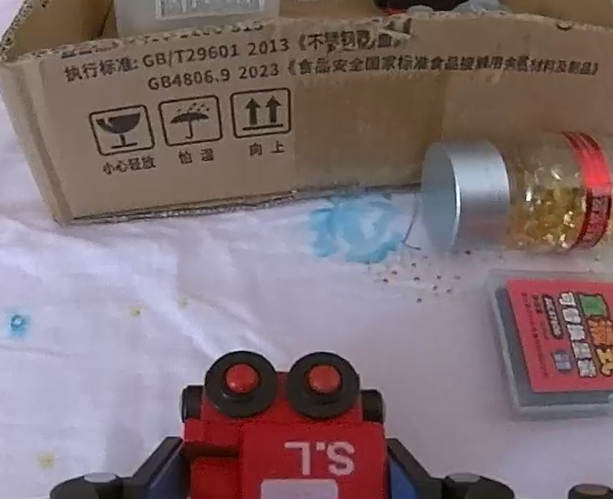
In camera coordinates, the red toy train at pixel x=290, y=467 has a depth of 0.126 metres.
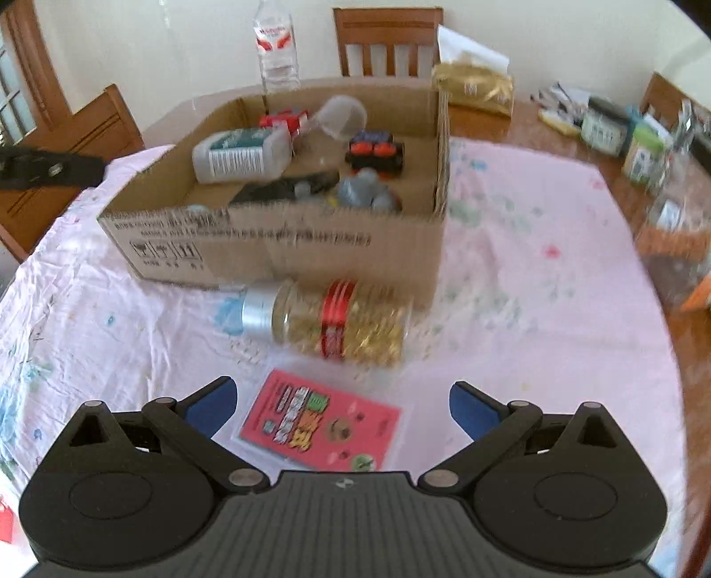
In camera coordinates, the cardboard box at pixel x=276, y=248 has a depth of 0.185 metres.
